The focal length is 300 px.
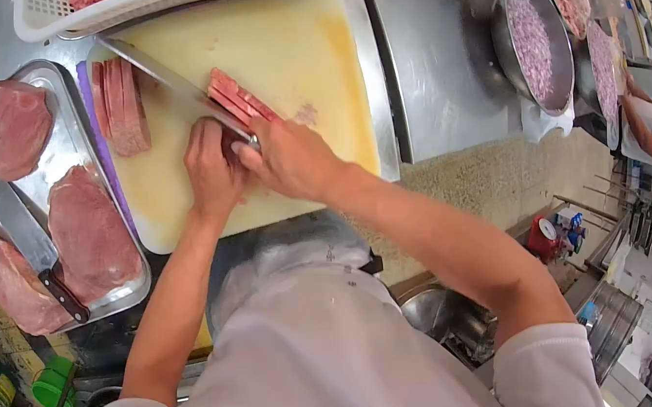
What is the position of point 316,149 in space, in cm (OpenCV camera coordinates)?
(-0.9, -5.8, 32.0)

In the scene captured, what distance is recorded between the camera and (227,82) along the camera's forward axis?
1.134 feet

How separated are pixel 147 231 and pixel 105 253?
0.270ft

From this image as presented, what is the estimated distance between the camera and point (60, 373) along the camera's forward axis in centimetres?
97.6

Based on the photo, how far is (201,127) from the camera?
0.327 m

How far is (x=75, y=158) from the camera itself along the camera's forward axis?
34.0cm

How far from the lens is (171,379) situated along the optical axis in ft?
0.874

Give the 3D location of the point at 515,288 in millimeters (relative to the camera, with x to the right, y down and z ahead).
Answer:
(181, 74, 232)

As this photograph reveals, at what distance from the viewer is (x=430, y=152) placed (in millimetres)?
525

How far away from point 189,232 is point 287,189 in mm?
151

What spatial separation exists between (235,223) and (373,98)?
0.309m

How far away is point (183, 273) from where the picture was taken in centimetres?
32.8

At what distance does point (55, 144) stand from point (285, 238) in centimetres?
44.1

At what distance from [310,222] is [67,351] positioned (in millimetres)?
1746

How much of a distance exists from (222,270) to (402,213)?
35.9cm

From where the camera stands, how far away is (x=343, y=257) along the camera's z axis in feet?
1.694

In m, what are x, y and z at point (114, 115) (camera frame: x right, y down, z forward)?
(-0.258, -0.116, 0.293)

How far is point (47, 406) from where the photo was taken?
85.8 centimetres
